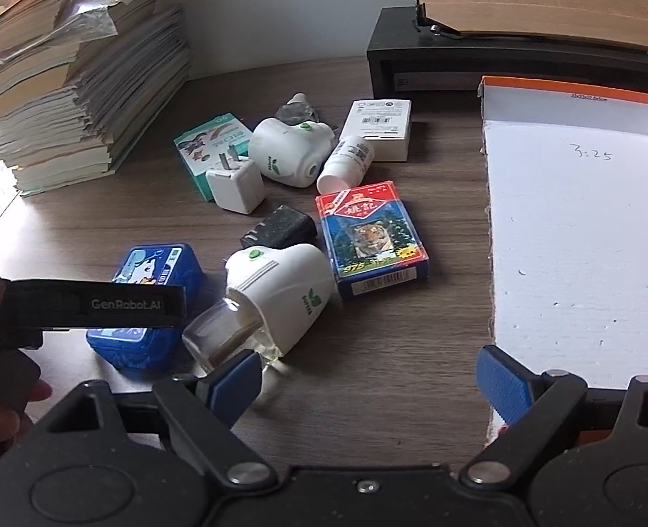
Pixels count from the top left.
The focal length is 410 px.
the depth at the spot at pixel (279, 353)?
9 inches
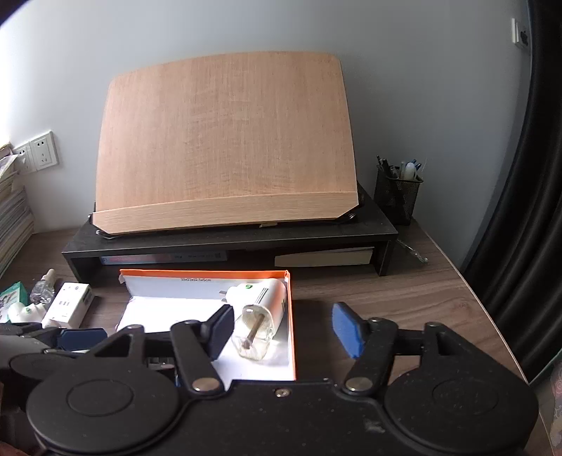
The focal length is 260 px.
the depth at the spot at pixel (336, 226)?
13 inches
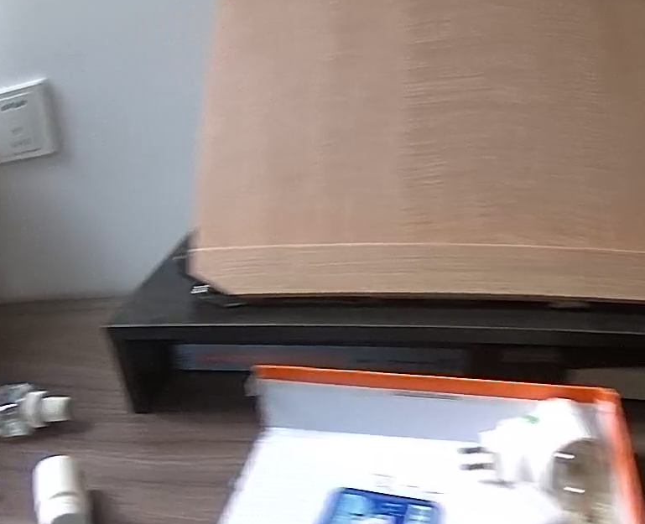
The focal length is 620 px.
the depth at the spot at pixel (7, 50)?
23 inches
